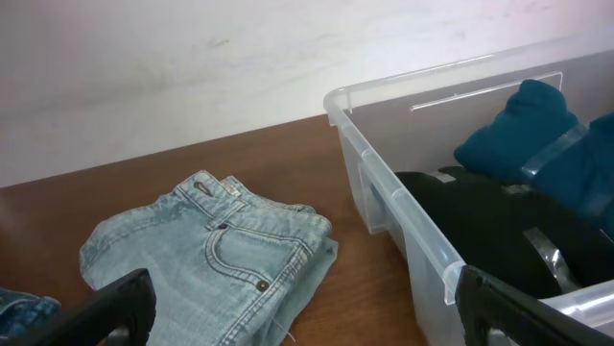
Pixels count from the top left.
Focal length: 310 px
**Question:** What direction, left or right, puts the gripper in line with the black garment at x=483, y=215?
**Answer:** right

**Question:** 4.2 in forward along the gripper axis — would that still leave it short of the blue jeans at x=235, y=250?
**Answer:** yes

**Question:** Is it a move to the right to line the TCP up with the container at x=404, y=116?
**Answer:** yes

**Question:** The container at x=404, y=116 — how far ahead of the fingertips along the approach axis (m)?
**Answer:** 0.281 m

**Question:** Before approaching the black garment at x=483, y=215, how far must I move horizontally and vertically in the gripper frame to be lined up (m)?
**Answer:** right 0.138 m and down 0.065 m

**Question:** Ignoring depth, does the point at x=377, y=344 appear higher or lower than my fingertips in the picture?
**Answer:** lower

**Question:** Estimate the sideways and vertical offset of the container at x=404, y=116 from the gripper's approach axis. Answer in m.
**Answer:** right 0.110 m and down 0.027 m

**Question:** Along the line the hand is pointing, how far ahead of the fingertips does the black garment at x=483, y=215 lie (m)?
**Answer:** 0.134 m

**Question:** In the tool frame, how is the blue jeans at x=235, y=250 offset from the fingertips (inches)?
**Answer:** left 2.8 in, down 5.0 in and forward 6.6 in

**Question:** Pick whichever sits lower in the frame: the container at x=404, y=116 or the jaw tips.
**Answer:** the jaw tips

